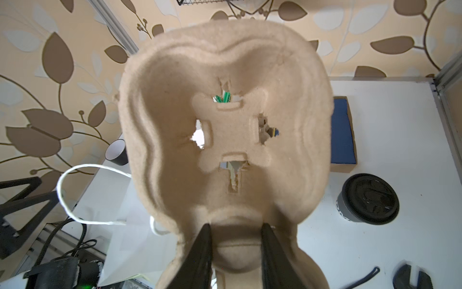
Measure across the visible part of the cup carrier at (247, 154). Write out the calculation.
Actual span ≈ 10.4 cm
Endpoints: (127, 154), (330, 154)
Span in pixels = 330 − 127 = 203 px
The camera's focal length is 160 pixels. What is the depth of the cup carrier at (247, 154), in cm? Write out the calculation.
Distance = focal length × actual span / span in pixels = 160 × 10.4 / 203 = 8.2 cm
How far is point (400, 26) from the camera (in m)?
0.445
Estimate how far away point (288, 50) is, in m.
0.076
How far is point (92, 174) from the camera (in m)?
0.701
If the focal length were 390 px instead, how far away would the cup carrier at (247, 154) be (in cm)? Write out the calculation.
Distance = focal length × actual span / span in pixels = 390 × 10.4 / 203 = 20.0 cm
